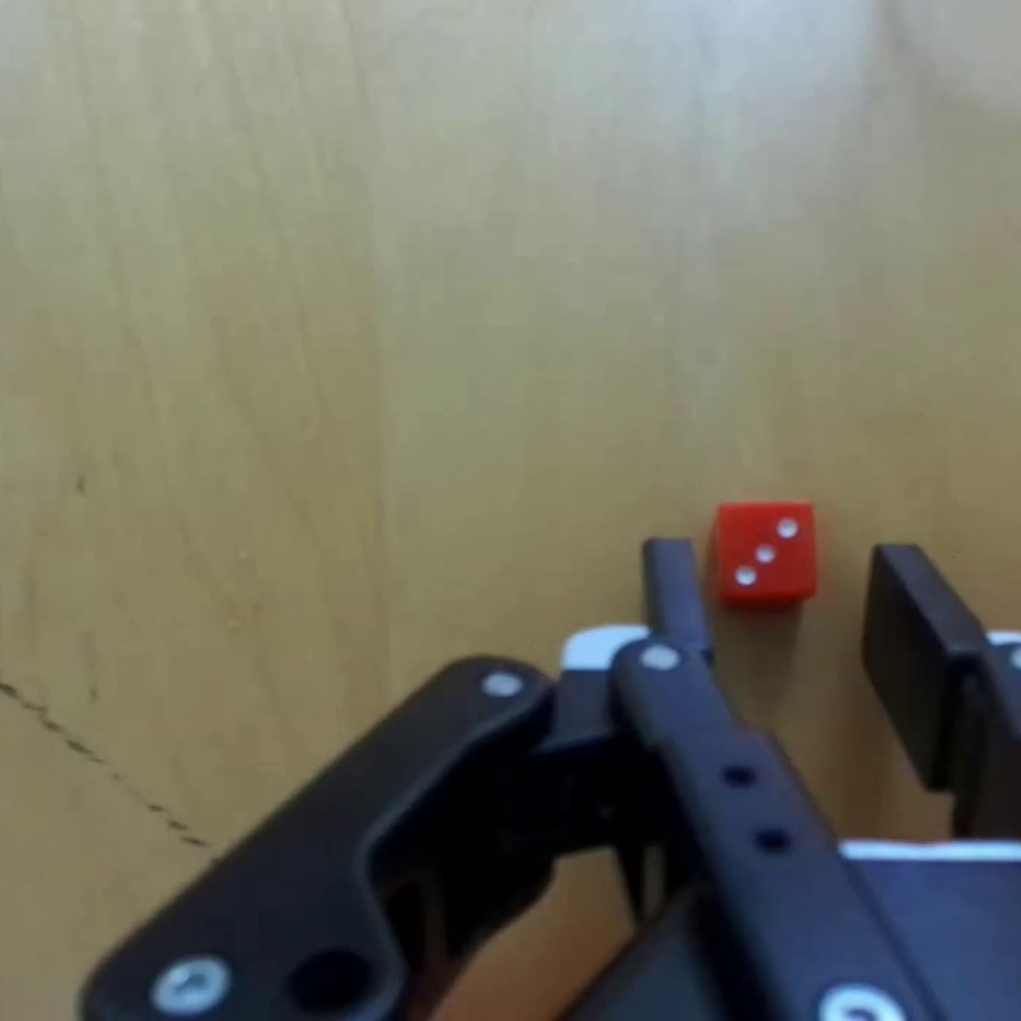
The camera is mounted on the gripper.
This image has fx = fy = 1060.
In reality, the small red dice is 1.7 centimeters wide.
In camera coordinates, the small red dice has a depth of 17.3 centimeters.
